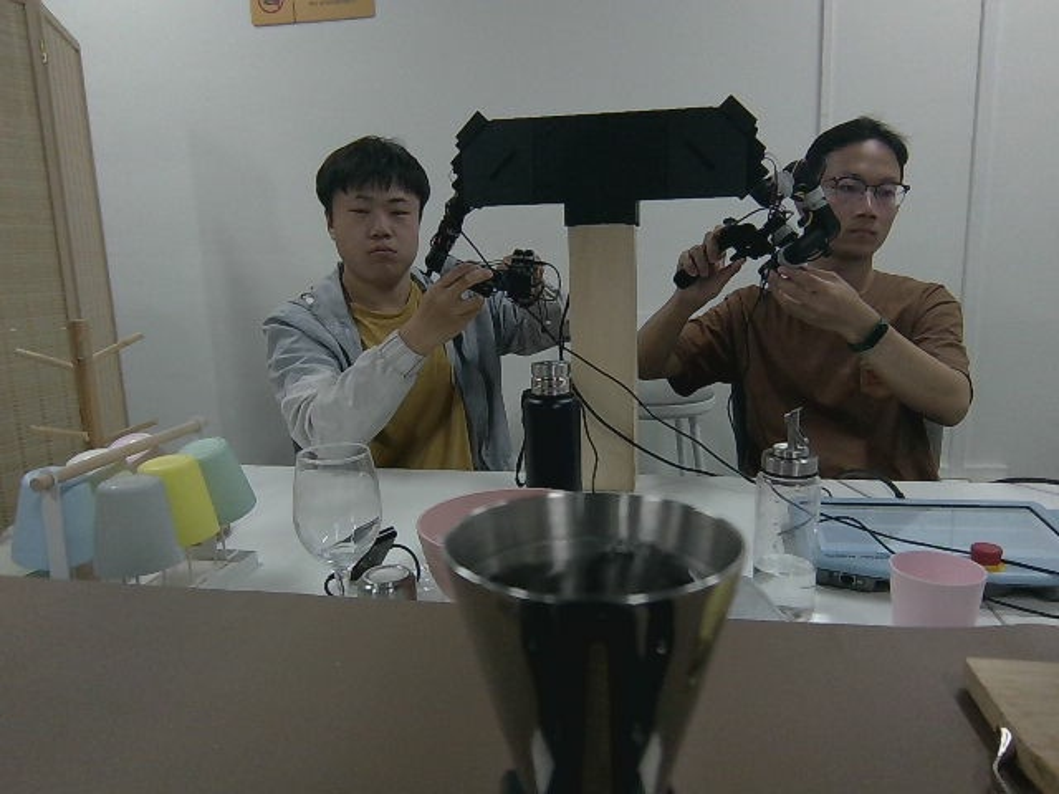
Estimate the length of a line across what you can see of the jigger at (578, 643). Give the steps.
Real span ~ 4.0 cm
Edges: (474, 643), (713, 643)
Span in pixels = 713 - 474 = 239 px
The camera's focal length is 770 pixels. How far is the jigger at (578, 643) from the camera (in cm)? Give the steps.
Distance from the camera = focal length * real span / span in pixels = 770 * 4.0 / 239 = 12.9 cm
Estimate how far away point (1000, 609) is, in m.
0.746
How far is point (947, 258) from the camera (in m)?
2.194
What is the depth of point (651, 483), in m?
1.183
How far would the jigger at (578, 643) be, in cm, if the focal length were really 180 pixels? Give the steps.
Distance from the camera = focal length * real span / span in pixels = 180 * 4.0 / 239 = 3.0 cm
